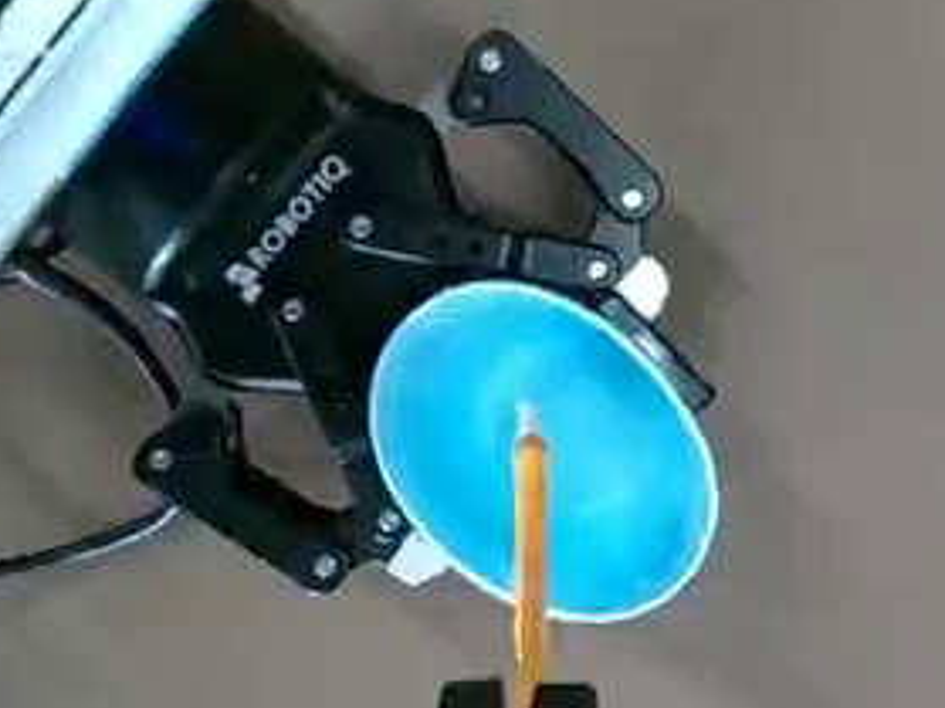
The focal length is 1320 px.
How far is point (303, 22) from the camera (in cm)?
37.5
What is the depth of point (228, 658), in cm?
38.6
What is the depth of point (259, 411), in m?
0.380
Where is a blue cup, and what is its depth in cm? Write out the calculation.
Pixel: (486, 350)
Edge pixels: (369, 406), (716, 496)
Span in the image = sqrt((716 - 369)^2 + (496 - 406)^2) = 358 px
Real span: about 8.0 cm
Depth = focal length * real span / span in the image = 1320 * 8.0 / 358 = 29.5 cm
